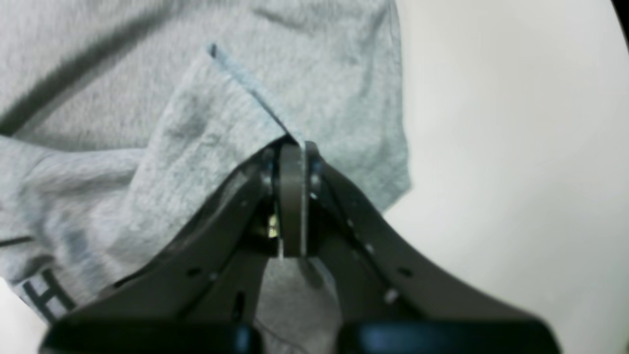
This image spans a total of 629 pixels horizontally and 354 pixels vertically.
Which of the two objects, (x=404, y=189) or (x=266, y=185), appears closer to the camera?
(x=266, y=185)

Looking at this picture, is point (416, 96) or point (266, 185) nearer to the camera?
point (266, 185)

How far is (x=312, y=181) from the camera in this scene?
97 mm

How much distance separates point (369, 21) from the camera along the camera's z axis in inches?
8.75

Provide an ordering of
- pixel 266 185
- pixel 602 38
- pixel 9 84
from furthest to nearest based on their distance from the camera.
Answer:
pixel 602 38, pixel 9 84, pixel 266 185

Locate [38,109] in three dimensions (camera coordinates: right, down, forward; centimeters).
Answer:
(-20.2, -5.0, 19.3)

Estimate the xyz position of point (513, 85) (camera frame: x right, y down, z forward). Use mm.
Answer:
(181, -84, 243)

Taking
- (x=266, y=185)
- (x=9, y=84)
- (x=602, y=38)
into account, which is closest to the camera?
(x=266, y=185)

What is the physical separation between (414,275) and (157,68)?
23.3 cm

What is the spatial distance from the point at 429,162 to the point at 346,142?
0.240 ft

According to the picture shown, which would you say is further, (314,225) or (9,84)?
(9,84)

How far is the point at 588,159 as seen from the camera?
0.776ft

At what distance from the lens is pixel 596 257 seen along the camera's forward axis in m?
0.219

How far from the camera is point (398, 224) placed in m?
0.209

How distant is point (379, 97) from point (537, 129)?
0.148 meters

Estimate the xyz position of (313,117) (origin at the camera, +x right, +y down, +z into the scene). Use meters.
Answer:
(-0.001, -0.046, 0.207)

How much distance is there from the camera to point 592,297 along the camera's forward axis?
21.3cm

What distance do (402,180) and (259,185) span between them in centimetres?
15.1

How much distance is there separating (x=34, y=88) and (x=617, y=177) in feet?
1.572

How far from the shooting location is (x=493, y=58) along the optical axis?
0.807ft

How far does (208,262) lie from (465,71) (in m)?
0.266

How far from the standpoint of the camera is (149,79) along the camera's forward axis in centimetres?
20.6

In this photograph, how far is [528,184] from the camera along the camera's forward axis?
0.226m
